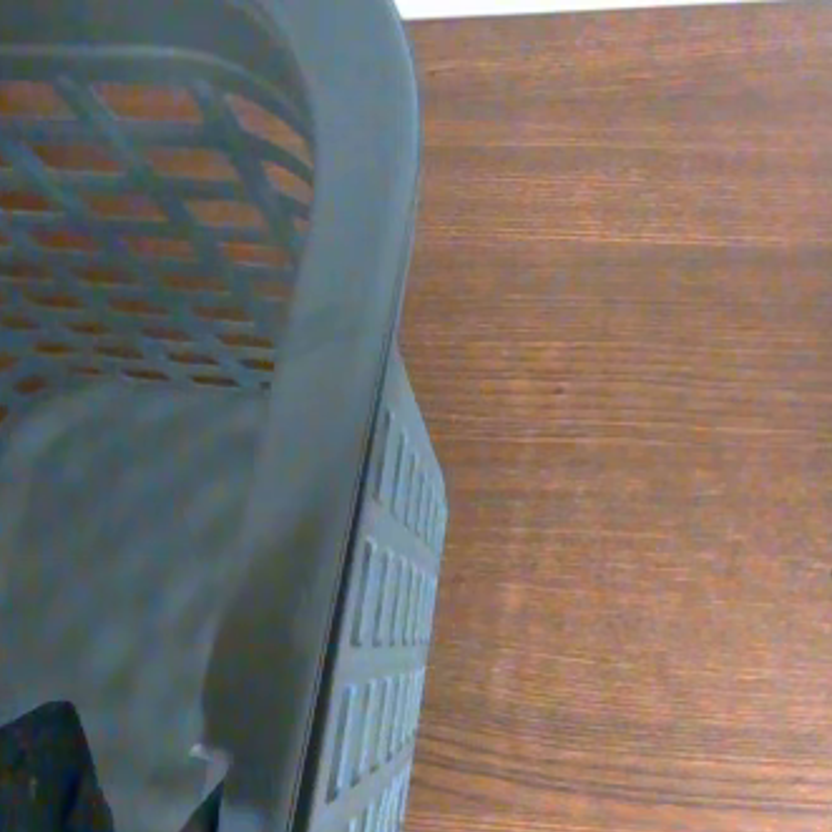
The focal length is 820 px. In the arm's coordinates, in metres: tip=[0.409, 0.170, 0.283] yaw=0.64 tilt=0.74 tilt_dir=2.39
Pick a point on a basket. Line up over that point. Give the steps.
Basket: at (333, 302)
Where the gripper would land: (596, 696)
Error right in the image ≈ -0.026 m
Error up in the image ≈ 0.062 m
Image right, in the arm's axes = (cos(yaw), sin(yaw)) = (cos(0.64), sin(0.64)) = (0.802, 0.597)
Image up, in the arm's axes = (-sin(yaw), cos(yaw)) = (-0.597, 0.802)
Move = error right × image right + error up × image up = -0.026 × (0.802, 0.597) + 0.062 × (-0.597, 0.802) = (-0.058, 0.034) m
Target = tip + move = (0.409, 0.170) + (-0.058, 0.034) = (0.351, 0.204) m
Distance to move = √((-0.058)² + 0.034²) = 0.067 m
Already lined up (within 0.02 m)? 0.067 ≥ 0.02, so no
